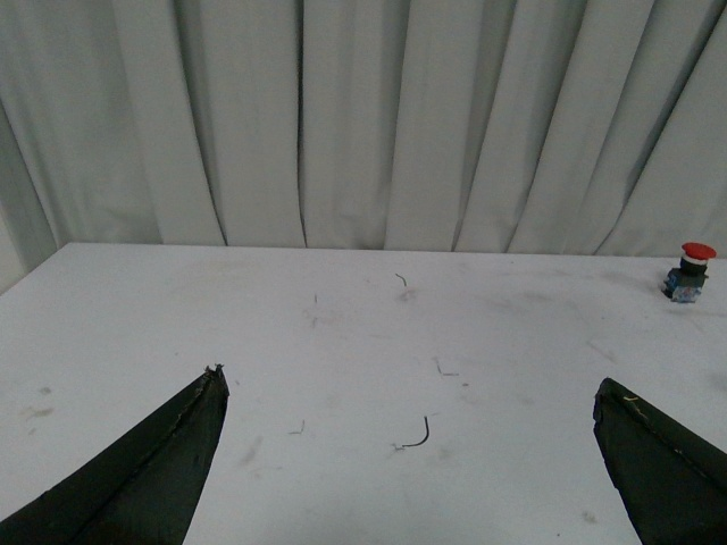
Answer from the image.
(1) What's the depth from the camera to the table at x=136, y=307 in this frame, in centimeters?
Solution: 55.4 cm
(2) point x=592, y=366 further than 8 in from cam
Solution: yes
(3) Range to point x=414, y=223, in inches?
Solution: 25.8 in
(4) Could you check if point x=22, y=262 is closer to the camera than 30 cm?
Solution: no
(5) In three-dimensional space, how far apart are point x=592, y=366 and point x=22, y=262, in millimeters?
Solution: 729 mm
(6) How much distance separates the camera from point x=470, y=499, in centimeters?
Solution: 35.0 cm
